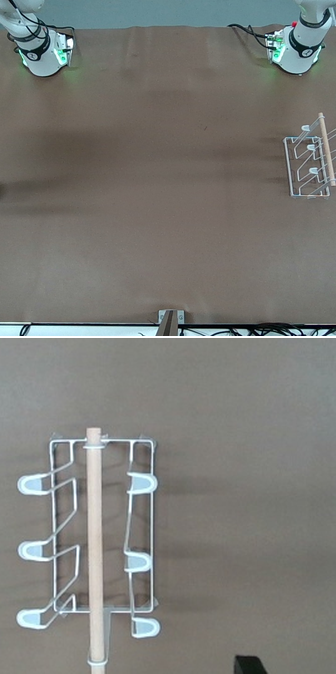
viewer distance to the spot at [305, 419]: 64.2 centimeters
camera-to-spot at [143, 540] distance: 64.6 centimeters
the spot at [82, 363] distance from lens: 60.7 centimeters
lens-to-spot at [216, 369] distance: 62.3 centimeters
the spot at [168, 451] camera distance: 63.3 centimeters
